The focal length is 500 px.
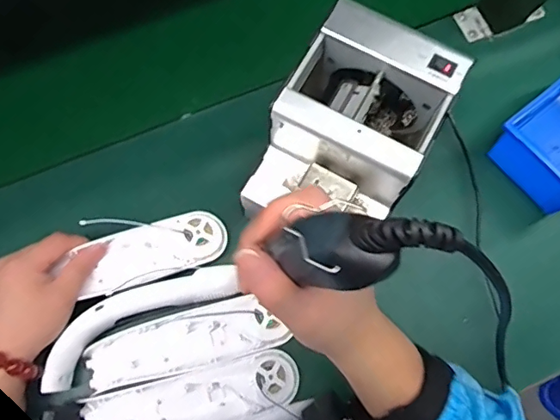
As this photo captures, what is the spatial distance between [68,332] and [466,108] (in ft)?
1.53

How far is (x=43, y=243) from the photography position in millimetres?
445

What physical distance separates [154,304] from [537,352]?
0.37m

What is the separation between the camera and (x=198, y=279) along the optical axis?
1.525 feet

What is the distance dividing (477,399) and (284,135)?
0.27 meters

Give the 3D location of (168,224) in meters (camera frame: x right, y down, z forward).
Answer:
(-0.108, 0.014, 0.488)

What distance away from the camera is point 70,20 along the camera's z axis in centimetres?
90.9

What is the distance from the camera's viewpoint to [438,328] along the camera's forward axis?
1.664 feet

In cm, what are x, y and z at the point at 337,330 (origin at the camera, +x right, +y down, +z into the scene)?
(3.5, 7.4, 30.7)

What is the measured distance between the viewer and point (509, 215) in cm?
52.6

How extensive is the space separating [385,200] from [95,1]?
72.1 centimetres

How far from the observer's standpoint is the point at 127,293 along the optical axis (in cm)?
45.2

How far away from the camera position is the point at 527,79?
576mm

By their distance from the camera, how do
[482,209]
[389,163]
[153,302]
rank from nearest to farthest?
[389,163], [153,302], [482,209]

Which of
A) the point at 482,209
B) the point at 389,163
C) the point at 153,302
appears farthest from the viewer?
the point at 482,209

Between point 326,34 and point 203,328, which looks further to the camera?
point 203,328

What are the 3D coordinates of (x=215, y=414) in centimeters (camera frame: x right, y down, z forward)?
(-5.7, 18.2, 44.7)

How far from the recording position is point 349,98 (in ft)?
1.42

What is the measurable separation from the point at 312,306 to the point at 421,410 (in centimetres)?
12.2

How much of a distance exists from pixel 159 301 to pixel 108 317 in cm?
4.6

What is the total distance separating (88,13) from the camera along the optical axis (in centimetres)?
91.2

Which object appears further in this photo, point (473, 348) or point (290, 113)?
point (473, 348)

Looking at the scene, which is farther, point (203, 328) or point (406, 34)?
point (203, 328)
